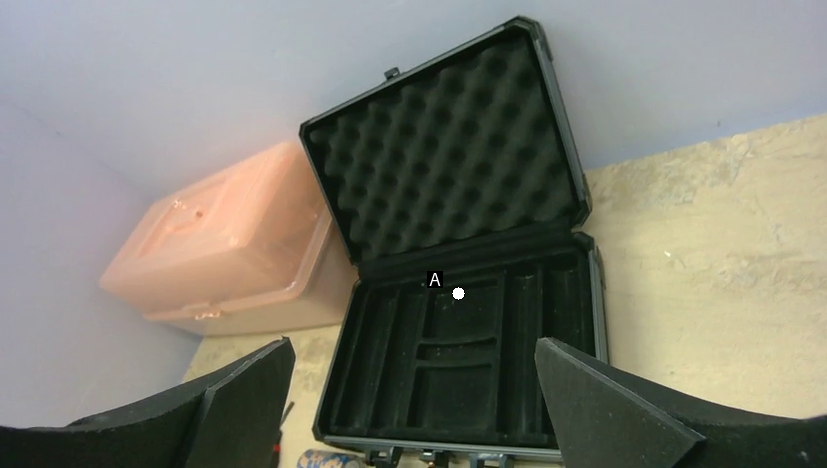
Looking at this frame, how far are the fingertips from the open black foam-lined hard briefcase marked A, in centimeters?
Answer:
Looks like 38.6 centimeters.
